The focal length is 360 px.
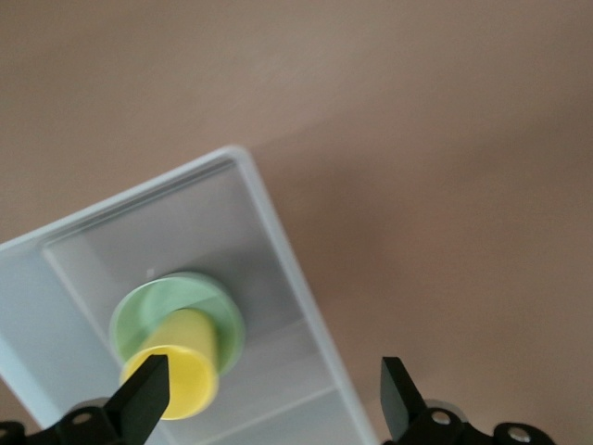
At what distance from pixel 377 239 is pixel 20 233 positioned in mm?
353

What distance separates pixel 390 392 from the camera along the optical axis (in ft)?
0.430

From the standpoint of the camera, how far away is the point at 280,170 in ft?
1.155

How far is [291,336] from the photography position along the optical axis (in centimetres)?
40.4

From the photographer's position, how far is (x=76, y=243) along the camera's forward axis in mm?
356

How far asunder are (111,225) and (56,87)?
131 millimetres

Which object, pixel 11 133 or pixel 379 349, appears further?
pixel 379 349

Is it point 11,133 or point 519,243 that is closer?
point 11,133

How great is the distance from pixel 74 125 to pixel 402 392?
0.346 metres

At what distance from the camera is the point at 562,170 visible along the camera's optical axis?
389 mm

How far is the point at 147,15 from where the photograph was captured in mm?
306

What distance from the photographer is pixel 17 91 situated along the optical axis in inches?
12.26

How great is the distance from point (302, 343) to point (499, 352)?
0.805 ft

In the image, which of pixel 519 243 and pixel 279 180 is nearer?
pixel 279 180

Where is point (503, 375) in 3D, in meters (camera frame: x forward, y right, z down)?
(0.446, 0.256, 0.186)

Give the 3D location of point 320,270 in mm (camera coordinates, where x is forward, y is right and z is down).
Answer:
(385, 22, 47)

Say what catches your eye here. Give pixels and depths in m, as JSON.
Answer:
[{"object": "bin", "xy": [287, 250], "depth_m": 0.377}, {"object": "cup", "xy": [176, 366], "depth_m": 0.264}, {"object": "bowl", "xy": [158, 306], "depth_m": 0.353}]

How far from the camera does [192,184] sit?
0.348 m
